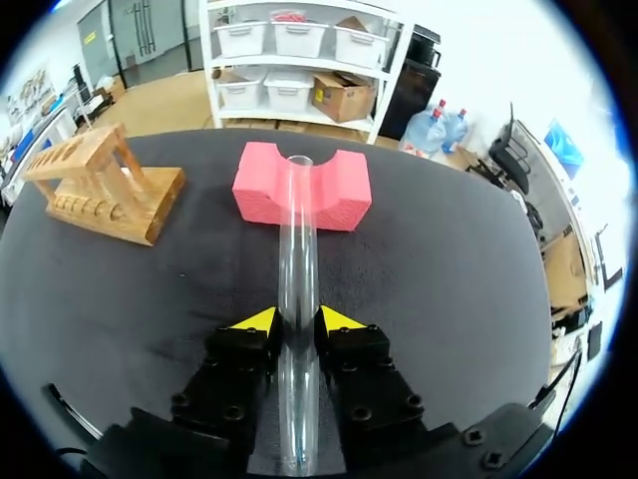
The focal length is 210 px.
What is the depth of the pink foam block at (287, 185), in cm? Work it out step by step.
True size ≈ 8.1 cm
Edge pixels: (235, 180), (370, 193)
Size in pixels = √((370 - 235)² + (193 - 180)²) = 136 px
Depth = focal length · true size / size in pixels = 210 · 8.1 / 136 = 12.5 cm
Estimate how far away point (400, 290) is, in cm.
13.1
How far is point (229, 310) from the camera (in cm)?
11.5
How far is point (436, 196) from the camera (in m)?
0.18
